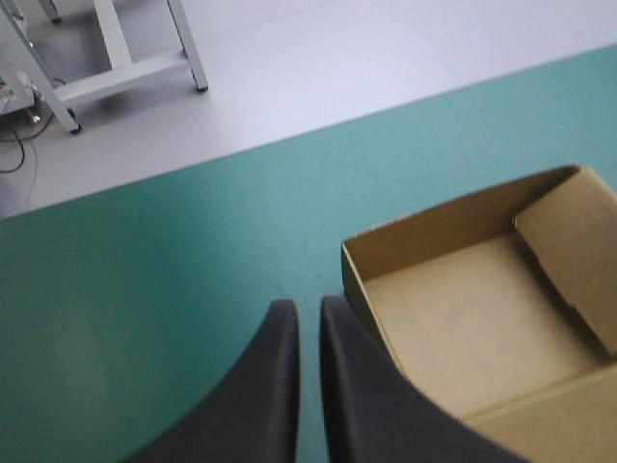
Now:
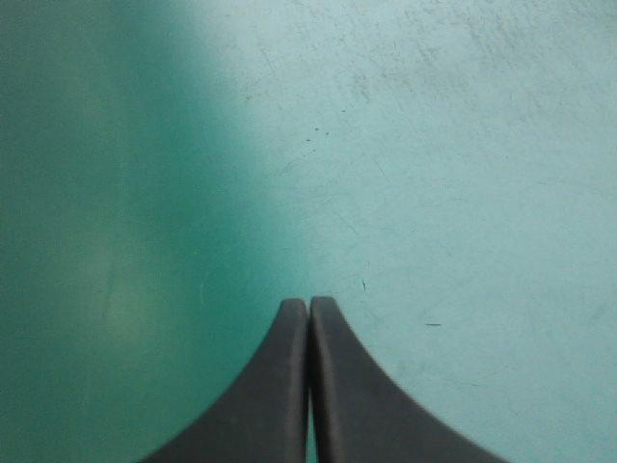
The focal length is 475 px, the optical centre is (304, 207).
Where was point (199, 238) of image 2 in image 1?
out of view
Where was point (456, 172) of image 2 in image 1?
out of view
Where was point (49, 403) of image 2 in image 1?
out of view
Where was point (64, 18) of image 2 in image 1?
[74, 296]
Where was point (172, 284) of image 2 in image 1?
out of view
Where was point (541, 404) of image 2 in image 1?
out of view
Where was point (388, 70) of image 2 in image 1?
hidden
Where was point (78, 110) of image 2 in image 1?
[87, 418]
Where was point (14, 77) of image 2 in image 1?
[28, 368]
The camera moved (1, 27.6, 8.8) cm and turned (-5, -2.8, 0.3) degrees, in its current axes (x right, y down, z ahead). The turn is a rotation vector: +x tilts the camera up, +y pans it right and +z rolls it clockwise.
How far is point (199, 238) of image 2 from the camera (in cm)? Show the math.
In image 1: out of view, so can't triangulate
Depth by eye ≈ 36.3 cm
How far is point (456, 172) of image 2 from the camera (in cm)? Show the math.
In image 1: out of view, so can't triangulate
Depth by eye ≈ 35.9 cm
